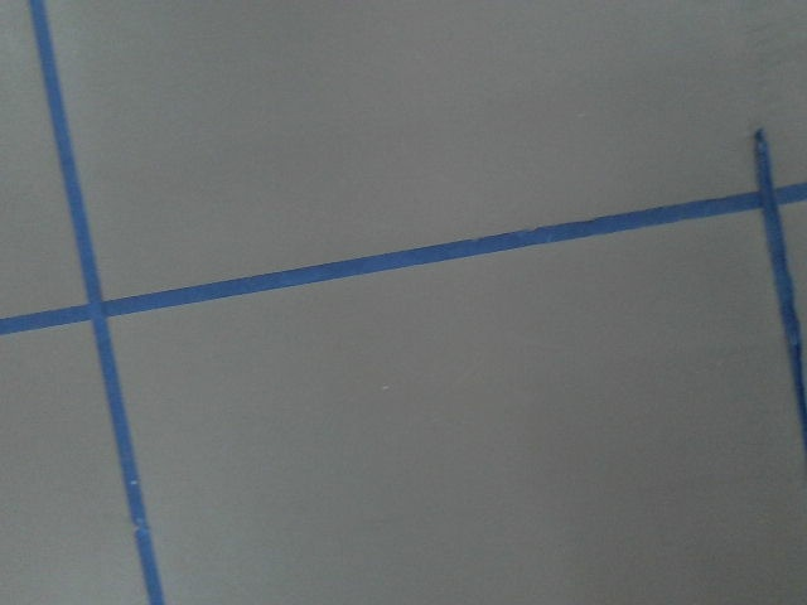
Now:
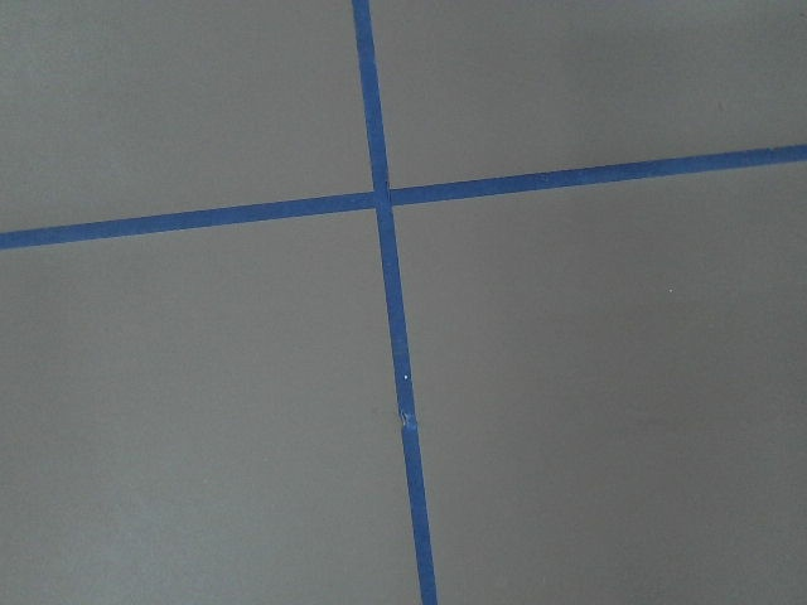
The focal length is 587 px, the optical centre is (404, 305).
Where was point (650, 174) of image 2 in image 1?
[353, 271]
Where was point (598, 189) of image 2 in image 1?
[303, 290]
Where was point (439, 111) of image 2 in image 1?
[144, 224]
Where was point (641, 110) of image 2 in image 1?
[339, 209]
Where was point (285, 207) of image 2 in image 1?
[9, 324]
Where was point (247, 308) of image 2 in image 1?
out of view
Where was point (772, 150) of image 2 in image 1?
[475, 239]
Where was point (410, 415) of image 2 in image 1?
[142, 519]
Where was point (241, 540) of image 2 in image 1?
out of view
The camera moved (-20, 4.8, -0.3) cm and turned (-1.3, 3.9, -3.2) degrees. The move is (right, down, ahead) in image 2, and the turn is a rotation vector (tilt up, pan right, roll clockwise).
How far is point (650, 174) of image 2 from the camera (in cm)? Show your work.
In image 1: (353, 271)
Lens distortion: small
Corrected for the turn = (353, 271) rotated by (1.3, -3.9, 3.2) degrees = (315, 253)
Parallax in x = 315 - 650 = -335 px
Pixels from centre = 315 - 404 = -89 px
Depth = (focal length · move right - pixels from centre · move ahead) / parallax = (587 · (-20) - (-89) · (-0.3)) / (-335) = (-11740 - 26.7) / (-335) = -11766.7 / (-335) = 35.1 cm
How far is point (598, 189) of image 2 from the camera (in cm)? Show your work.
In image 1: (303, 290)
Lens distortion: small
Corrected for the turn = (303, 290) rotated by (1.3, -3.9, 3.2) degrees = (263, 270)
Parallax in x = 263 - 598 = -335 px
Pixels from centre = 263 - 404 = -141 px
Depth = (focal length · move right - pixels from centre · move ahead) / parallax = (587 · (-20) - (-141) · (-0.3)) / (-335) = (-11740 - 42.3) / (-335) = -11782.3 / (-335) = 35.2 cm
